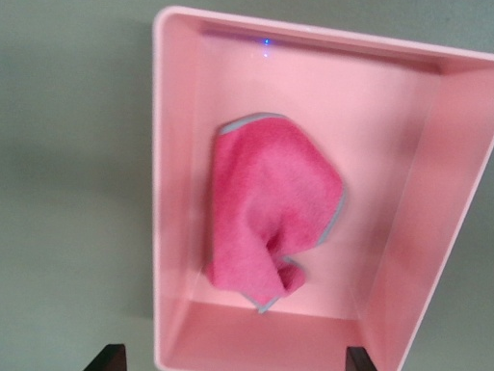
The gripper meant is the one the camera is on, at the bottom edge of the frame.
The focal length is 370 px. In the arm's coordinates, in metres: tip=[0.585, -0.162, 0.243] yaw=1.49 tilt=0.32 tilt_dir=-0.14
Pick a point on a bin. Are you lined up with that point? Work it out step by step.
Bin: pixel (416, 266)
Where the gripper would land: (254, 191)
Offset right in the picture ≈ 0.155 m
Offset up in the picture ≈ -0.069 m
Picture right, in the arm's axes = (cos(yaw), sin(yaw)) = (cos(1.49), sin(1.49)) = (0.081, 0.997)
Picture up, in the arm's axes = (-sin(yaw), cos(yaw)) = (-0.997, 0.081)
Move = offset right × picture right + offset up × picture up = 0.155 × (0.081, 0.997) + (-0.069) × (-0.997, 0.081) = (0.081, 0.149) m
Target = tip + move = (0.585, -0.162) + (0.081, 0.149) = (0.666, -0.013) m
Length of the move = √(0.081² + 0.149²) = 0.170 m
Lined up (within 0.02 m)? 0.170 ≥ 0.02, so no
